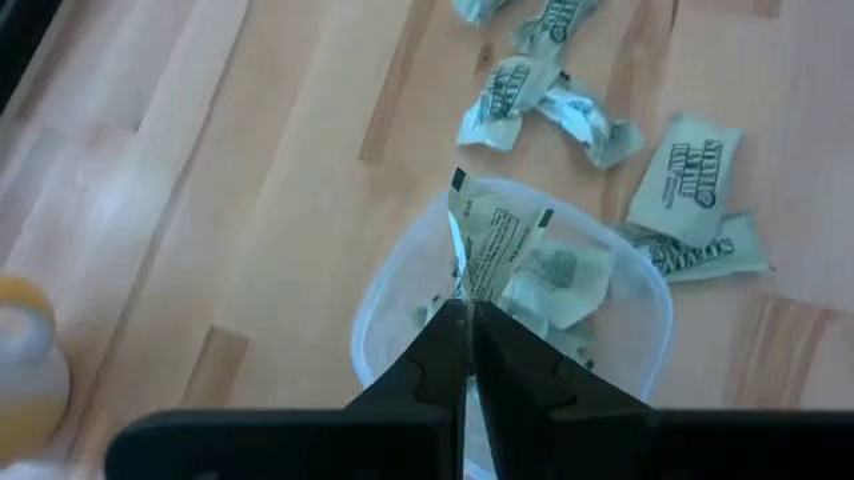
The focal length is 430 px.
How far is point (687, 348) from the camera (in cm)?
17.0
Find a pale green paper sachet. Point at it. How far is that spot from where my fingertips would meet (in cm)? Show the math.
Where the fingertips would meet: at (471, 319), depth ≈ 11.0 cm
Pale green paper sachet: at (611, 140), depth ≈ 18.2 cm
Forward = object depth − fingertip depth = 18.2 − 11.0 = 7.2 cm
Right of the fingertips ≈ 6.6 cm
Down from the fingertips ≈ -6.3 cm
Straight-line distance = √(forward² + right² + down²) = √(7.2² + 6.6² + (-6.3)²) = 11.6 cm
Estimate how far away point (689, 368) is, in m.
0.169
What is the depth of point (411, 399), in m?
0.060
